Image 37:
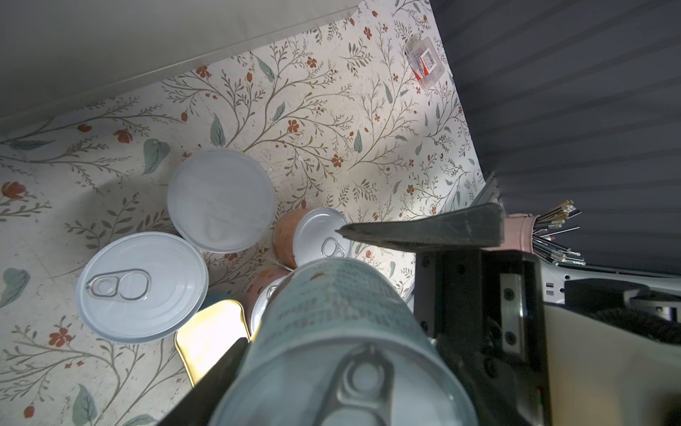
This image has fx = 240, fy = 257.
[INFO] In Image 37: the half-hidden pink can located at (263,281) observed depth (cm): 24
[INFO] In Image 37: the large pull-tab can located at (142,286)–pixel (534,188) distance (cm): 75
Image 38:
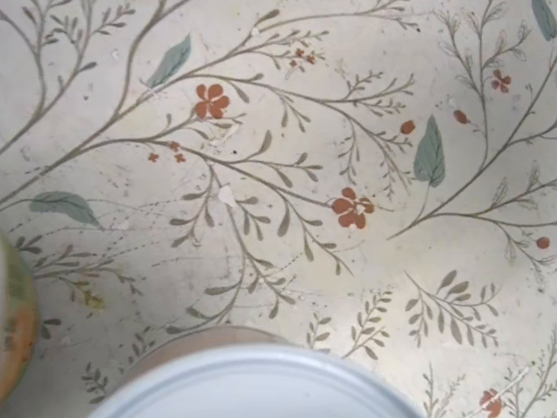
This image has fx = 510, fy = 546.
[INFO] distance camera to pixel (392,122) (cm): 25
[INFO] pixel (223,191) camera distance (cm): 22
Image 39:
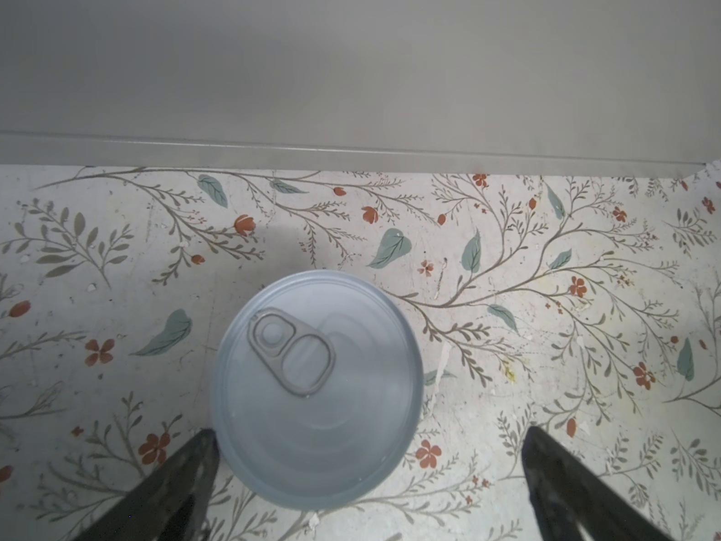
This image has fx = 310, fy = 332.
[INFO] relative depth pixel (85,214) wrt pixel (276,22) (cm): 5
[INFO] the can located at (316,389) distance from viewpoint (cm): 11
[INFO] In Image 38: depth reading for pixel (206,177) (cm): 22
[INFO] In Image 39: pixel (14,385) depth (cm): 14
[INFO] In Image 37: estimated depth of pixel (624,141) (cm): 44
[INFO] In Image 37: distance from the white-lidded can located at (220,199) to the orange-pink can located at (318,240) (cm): 11
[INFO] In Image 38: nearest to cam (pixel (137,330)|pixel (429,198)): pixel (137,330)
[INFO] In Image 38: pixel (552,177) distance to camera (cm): 27
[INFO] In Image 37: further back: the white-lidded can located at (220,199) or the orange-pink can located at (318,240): orange-pink can
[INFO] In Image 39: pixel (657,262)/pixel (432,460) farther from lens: pixel (657,262)
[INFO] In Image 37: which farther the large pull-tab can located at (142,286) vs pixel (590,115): pixel (590,115)
